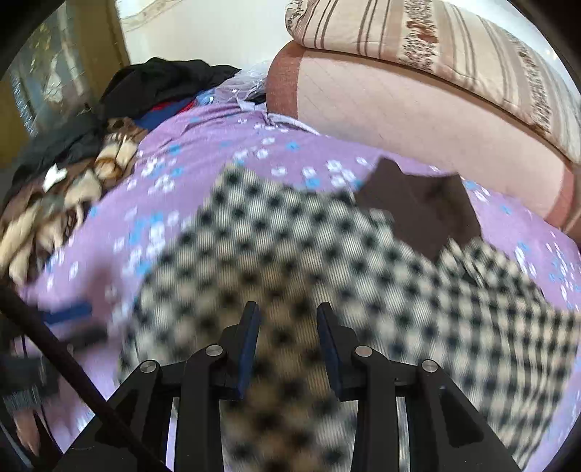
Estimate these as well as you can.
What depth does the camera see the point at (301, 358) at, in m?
Close to 0.164 metres.
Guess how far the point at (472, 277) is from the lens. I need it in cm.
The point at (472, 277) sits about 18.7 centimetres away.
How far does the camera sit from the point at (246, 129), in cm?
Approximately 41.0 centimetres.
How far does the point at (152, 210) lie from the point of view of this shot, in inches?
11.5 inches or so.
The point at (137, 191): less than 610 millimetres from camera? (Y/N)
Y.
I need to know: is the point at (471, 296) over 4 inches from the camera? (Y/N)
Y.
